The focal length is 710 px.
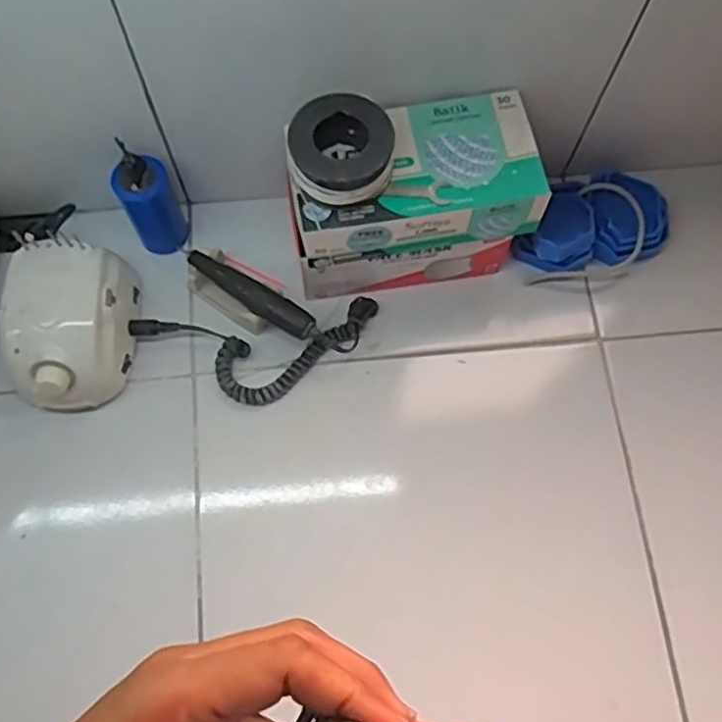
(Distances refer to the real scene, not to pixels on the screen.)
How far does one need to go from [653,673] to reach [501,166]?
1.472 feet

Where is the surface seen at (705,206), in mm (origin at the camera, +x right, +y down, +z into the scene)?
(365, -164, 753)

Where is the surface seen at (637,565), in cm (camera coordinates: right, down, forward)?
(24.5, 18.2, 62.7)

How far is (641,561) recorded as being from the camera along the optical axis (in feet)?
2.06

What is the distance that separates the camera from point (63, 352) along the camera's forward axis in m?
0.62

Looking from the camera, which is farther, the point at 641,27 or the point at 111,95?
the point at 641,27

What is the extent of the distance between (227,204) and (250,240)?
46 millimetres

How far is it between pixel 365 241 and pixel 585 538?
1.093ft

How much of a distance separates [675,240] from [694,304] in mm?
70

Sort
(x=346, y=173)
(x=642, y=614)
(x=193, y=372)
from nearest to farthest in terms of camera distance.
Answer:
(x=346, y=173) → (x=642, y=614) → (x=193, y=372)

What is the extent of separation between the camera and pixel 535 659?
0.63 meters

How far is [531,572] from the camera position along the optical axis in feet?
2.14

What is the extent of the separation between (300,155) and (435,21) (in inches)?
10.06

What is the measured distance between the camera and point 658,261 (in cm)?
73.7

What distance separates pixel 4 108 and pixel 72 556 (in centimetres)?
43.0

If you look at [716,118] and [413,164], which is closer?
[413,164]

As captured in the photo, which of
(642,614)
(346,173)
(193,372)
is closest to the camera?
(346,173)

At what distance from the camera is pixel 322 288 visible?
683mm

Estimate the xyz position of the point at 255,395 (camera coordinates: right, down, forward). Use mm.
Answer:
(-99, 33, 665)

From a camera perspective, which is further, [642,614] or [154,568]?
[154,568]

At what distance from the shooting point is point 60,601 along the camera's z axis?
2.347 ft

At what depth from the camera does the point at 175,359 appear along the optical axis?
27.22 inches

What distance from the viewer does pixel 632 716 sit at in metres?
0.59
